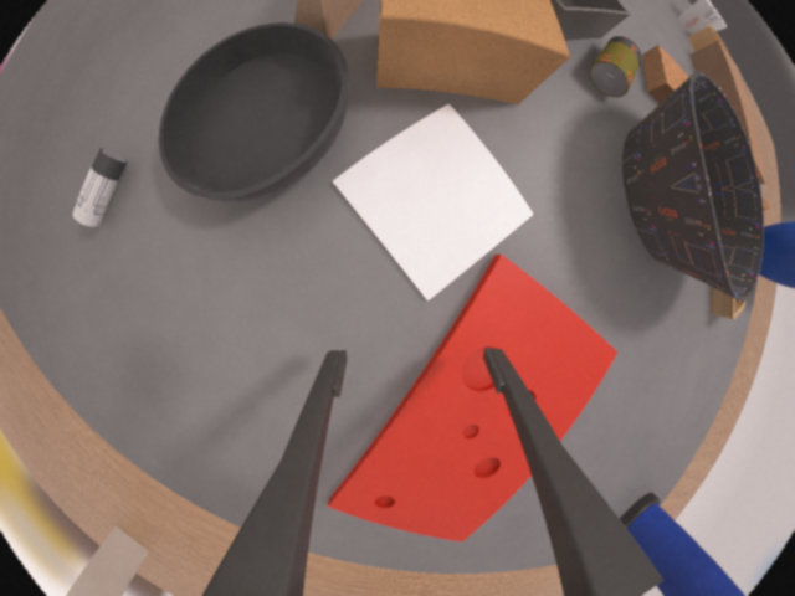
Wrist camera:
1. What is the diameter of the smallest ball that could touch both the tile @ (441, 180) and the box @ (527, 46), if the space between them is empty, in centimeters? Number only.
1.0
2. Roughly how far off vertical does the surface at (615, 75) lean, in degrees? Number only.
7
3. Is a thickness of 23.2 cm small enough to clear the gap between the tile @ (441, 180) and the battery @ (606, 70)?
no
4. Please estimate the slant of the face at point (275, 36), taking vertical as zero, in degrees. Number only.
5
